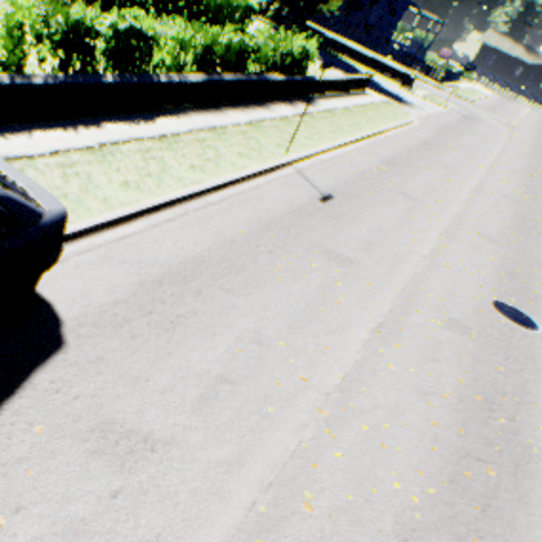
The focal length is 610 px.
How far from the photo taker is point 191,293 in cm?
908

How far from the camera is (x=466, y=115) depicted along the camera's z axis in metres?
50.9

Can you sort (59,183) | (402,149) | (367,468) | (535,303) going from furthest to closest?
(402,149)
(535,303)
(59,183)
(367,468)

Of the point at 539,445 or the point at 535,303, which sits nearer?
the point at 539,445

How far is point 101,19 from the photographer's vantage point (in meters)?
14.7

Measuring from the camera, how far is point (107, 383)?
6438 millimetres

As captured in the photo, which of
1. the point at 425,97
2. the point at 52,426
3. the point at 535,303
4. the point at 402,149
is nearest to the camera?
the point at 52,426

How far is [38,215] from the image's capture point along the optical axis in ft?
21.4

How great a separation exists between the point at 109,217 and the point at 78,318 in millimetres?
2967

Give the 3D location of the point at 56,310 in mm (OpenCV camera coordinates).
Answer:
(-2641, 475, 7219)

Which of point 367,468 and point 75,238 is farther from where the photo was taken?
point 75,238

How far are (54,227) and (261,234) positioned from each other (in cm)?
604

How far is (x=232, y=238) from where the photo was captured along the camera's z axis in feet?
38.2

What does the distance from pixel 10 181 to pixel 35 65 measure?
1087 cm

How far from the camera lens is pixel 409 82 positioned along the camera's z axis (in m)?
49.7

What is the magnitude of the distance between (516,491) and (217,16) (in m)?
19.3

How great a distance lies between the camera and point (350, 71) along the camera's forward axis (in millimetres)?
45212

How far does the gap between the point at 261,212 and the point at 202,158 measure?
2205 mm

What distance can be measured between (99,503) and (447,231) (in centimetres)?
1539

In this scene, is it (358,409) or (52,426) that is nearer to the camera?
(52,426)

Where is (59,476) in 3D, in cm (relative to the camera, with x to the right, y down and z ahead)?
(-188, 181, 499)

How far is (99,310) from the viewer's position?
25.1 feet

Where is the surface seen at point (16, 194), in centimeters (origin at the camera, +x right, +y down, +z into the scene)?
(-261, -77, 615)
